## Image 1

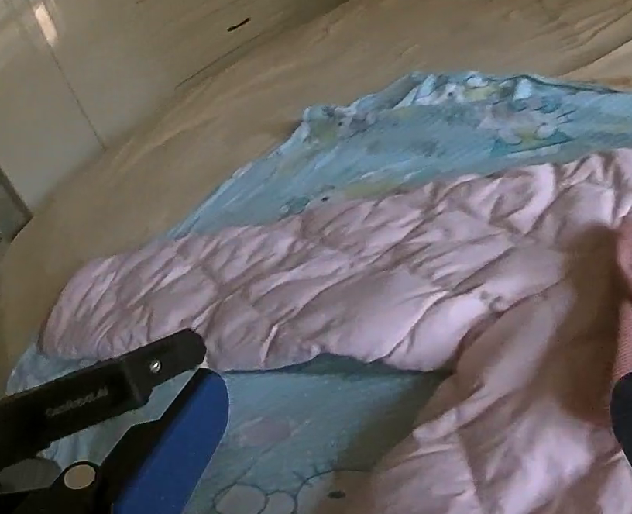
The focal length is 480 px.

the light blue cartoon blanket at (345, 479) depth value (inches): 9.9
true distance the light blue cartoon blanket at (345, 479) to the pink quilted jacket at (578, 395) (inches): 5.4
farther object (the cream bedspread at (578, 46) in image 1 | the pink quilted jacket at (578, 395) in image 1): cream bedspread
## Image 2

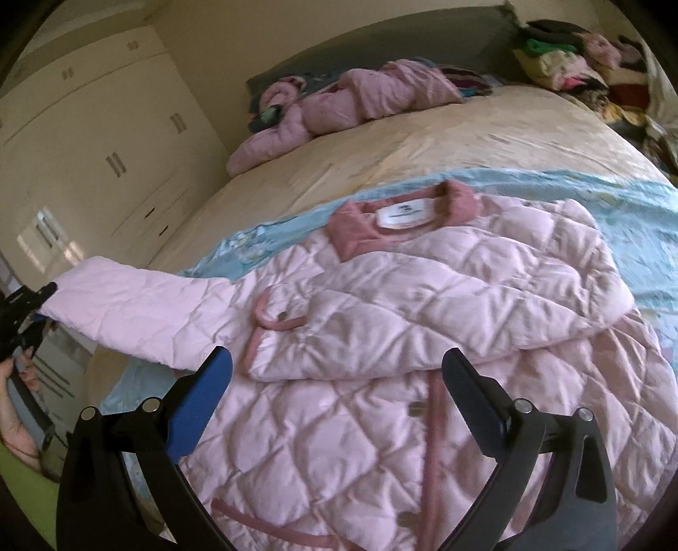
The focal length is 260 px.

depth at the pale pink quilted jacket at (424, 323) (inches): 8.6
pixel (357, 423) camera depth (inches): 7.9
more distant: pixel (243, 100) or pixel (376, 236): pixel (243, 100)
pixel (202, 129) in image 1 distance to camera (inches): 31.0
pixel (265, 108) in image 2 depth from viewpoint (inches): 50.2
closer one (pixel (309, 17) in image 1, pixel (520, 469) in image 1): pixel (520, 469) in image 1
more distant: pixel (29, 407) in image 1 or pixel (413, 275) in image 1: pixel (413, 275) in image 1
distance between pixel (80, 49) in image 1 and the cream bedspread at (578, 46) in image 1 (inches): 66.9
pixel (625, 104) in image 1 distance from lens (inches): 14.7
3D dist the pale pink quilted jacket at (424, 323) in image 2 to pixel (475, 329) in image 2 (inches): 1.8
